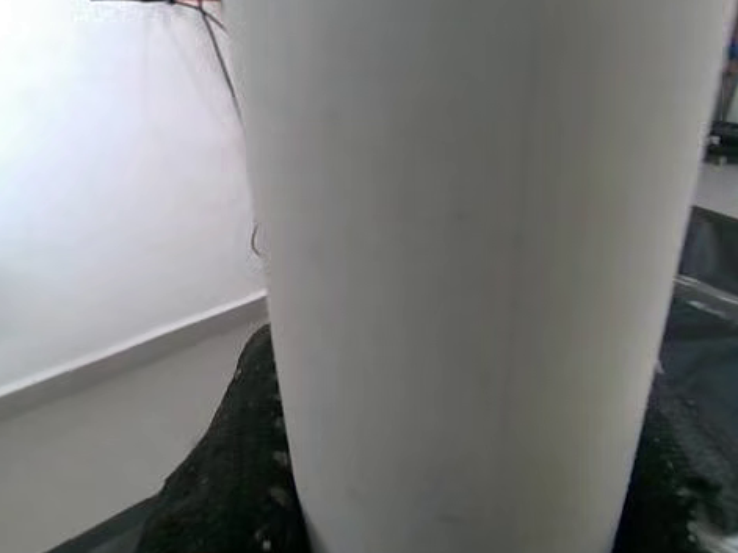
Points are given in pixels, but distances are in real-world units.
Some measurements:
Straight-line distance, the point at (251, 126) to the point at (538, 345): 3 centimeters.
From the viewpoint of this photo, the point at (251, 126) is 6 centimeters away.
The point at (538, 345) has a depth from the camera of 5 centimeters.
